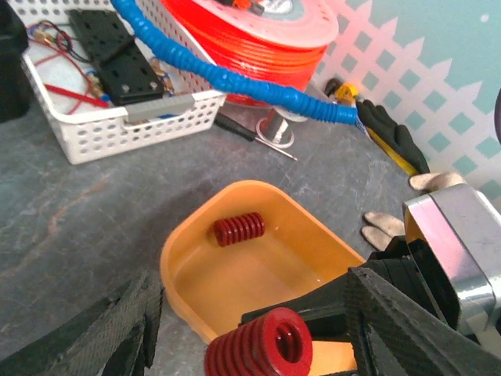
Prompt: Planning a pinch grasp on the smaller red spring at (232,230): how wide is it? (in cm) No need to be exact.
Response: 3 cm

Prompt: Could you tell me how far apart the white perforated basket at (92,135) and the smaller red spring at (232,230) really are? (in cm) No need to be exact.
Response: 18 cm

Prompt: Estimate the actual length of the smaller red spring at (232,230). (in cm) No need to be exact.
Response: 6 cm

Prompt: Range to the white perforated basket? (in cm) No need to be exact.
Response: 32 cm

